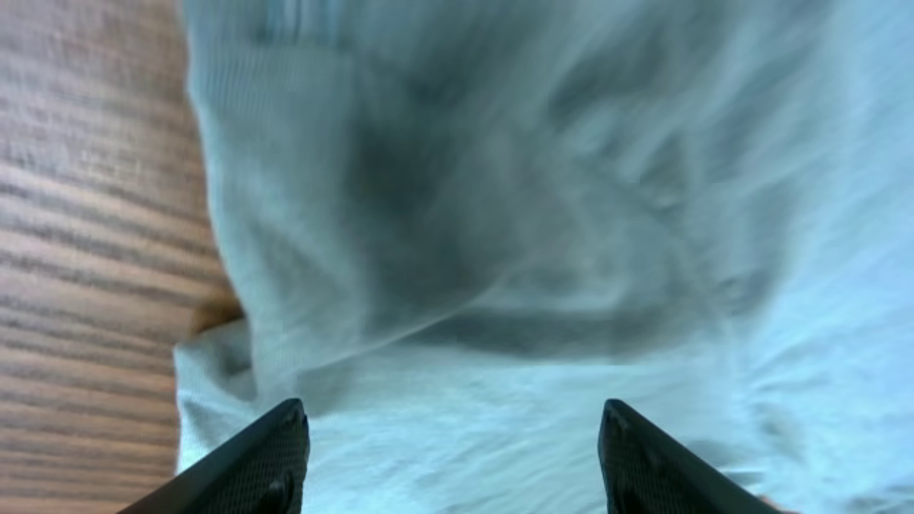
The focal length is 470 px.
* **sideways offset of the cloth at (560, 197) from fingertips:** right: 0.8 inches
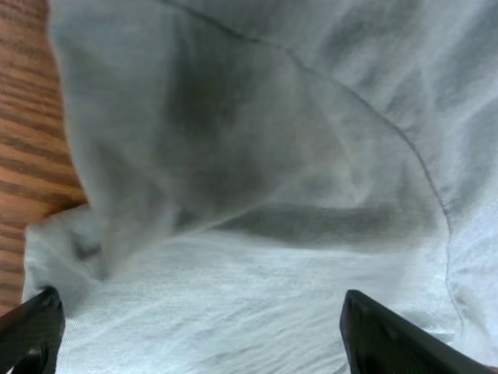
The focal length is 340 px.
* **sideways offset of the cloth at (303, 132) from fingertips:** right: 1.0 inches
